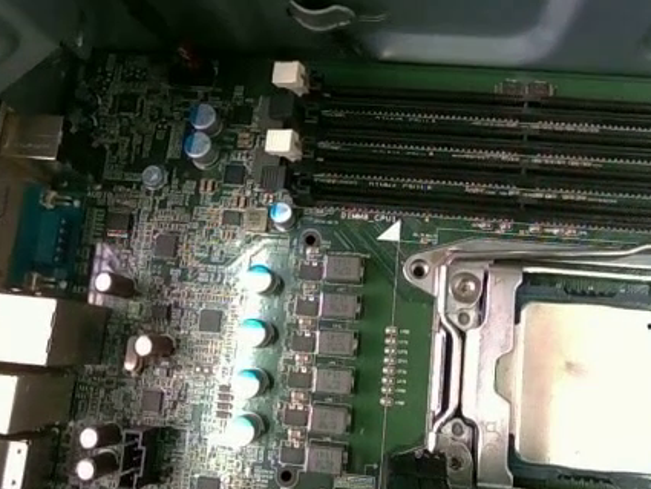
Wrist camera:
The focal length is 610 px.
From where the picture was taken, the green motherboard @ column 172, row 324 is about 0.179 meters away.
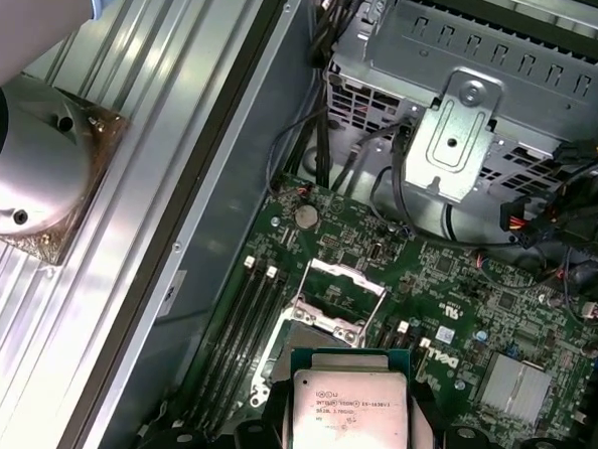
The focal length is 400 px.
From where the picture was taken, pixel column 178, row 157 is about 0.384 meters away.
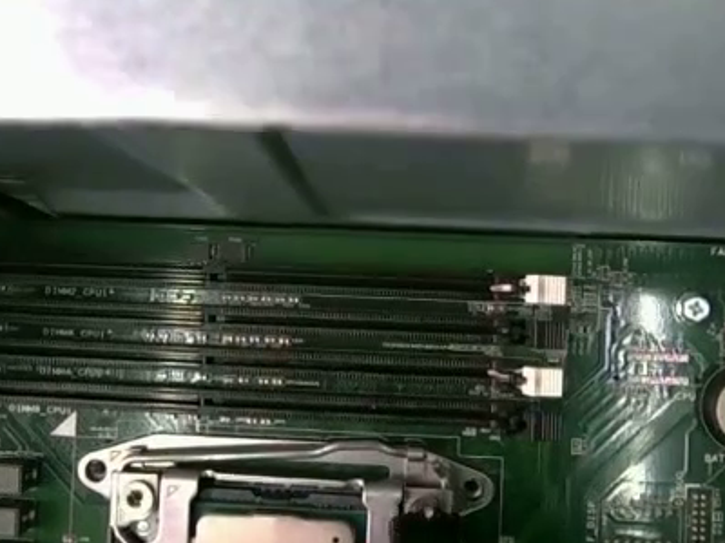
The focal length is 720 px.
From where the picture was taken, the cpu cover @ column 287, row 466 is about 0.176 meters away.
